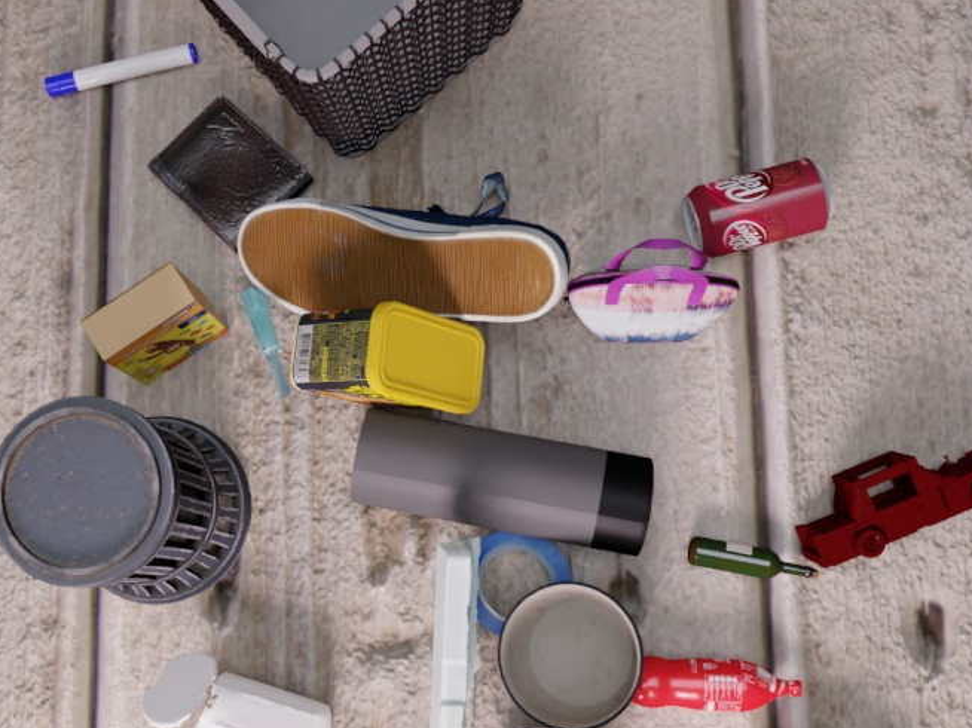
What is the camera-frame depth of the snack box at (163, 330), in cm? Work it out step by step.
Opposite edges: (104, 362), (205, 294)
Actual size across the view ≈ 10.3 cm
Apparent size = √((205 - 104)² + (362 - 294)²) = 122 px
Focal length ≈ 1360 px
Depth = focal length × actual size / apparent size = 1360 × 10.3 / 122 = 114.8 cm
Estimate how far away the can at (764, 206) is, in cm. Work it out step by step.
Opposite edges: (685, 228), (826, 190)
Actual size across the view ≈ 12.4 cm
Apparent size = √((826 - 685)² + (228 - 190)²) = 146 px
Depth = focal length × actual size / apparent size = 1360 × 12.4 / 146 = 115.5 cm
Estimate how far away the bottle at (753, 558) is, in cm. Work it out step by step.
Opposite edges: (687, 549), (818, 572)
Actual size across the view ≈ 11.1 cm
Apparent size = √((818 - 687)² + (572 - 549)²) = 133 px
Depth = focal length × actual size / apparent size = 1360 × 11.1 / 133 = 113.5 cm
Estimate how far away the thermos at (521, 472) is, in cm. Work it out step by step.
Opposite edges: (354, 453), (651, 509)
Actual size across the view ≈ 25.1 cm
Apparent size = √((651 - 354)² + (509 - 453)²) = 302 px
Depth = focal length × actual size / apparent size = 1360 × 25.1 / 302 = 113.0 cm
